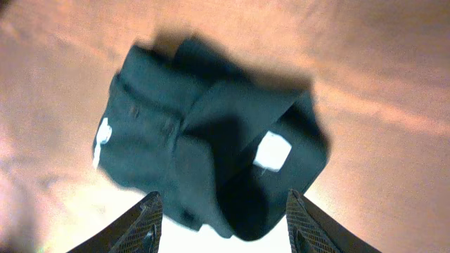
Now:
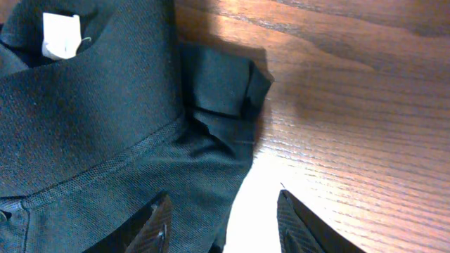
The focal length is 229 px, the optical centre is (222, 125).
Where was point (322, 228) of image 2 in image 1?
on the gripper
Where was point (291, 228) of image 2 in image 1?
on the gripper
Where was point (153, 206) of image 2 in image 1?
on the gripper
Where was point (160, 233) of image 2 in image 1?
on the gripper
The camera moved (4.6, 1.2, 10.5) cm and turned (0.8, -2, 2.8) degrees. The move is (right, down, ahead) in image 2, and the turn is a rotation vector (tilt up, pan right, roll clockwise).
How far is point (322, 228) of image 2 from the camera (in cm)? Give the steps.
In image 1: it moves with the camera, so can't triangulate
Estimated depth ≈ 6.5 cm
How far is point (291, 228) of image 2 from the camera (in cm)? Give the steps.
In image 1: it moves with the camera, so can't triangulate
Estimated depth ≈ 7.7 cm
